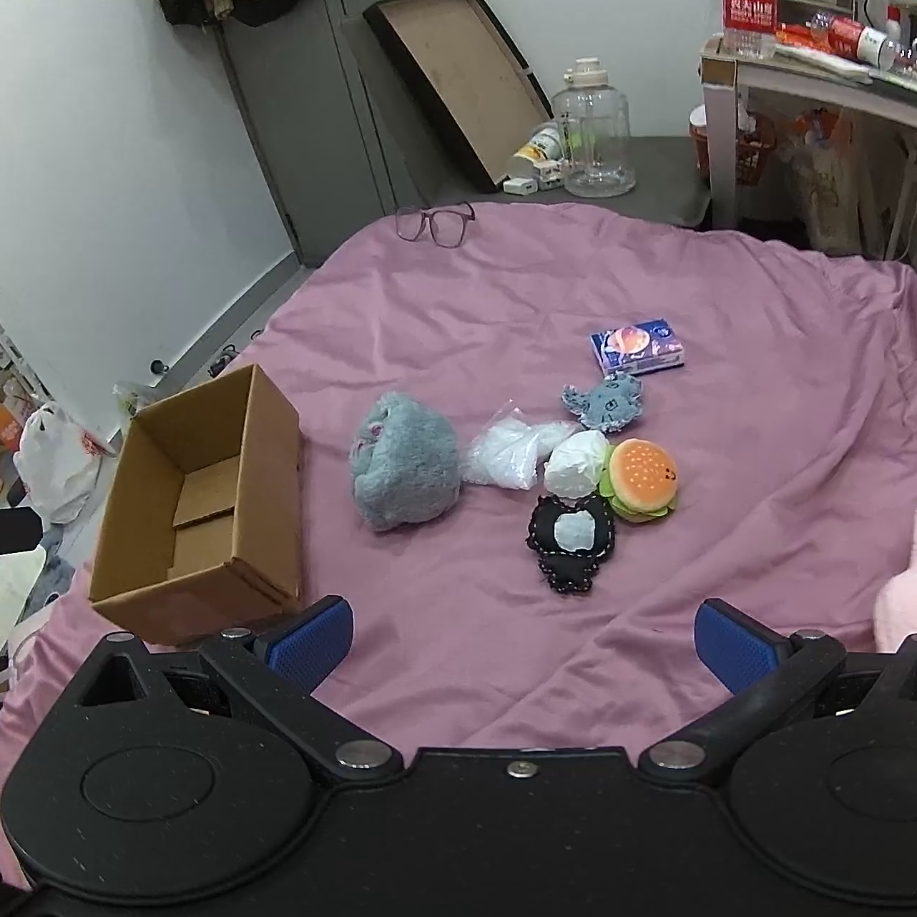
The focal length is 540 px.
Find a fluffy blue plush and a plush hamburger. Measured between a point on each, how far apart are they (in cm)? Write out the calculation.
Fluffy blue plush: pixel (405, 453), depth ≈ 35.4 cm
Plush hamburger: pixel (639, 479), depth ≈ 34.7 cm
Difference across the image ≈ 15.7 cm
Depth difference = 35.4 - 34.7 = 0.7 cm
Total distance = √(difference across the image² + depth difference²) = √(15.7² + 0.7²) = 15.7 cm
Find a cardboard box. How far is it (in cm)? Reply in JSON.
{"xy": [198, 547], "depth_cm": 42.4}
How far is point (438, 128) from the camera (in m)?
0.769
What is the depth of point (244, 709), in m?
0.066
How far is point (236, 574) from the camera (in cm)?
30.6
